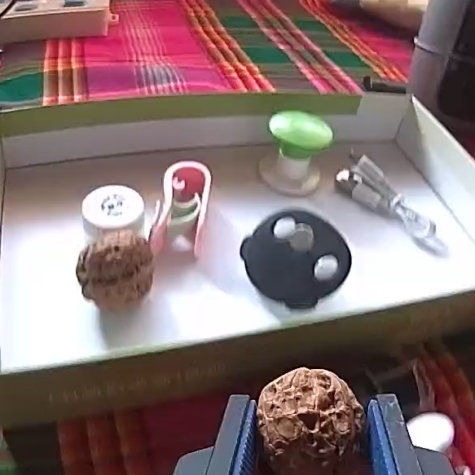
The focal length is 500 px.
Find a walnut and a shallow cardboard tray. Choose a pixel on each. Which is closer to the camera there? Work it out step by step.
Walnut: pixel (309, 415), depth ≈ 10.8 cm
Shallow cardboard tray: pixel (24, 191), depth ≈ 21.3 cm
Comparison: 10.8 < 21.3
Closer to the camera: walnut
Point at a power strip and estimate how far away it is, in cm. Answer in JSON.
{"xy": [77, 10], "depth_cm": 32.3}
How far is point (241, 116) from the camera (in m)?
0.26
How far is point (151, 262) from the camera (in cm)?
18.3
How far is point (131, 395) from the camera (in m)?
0.15
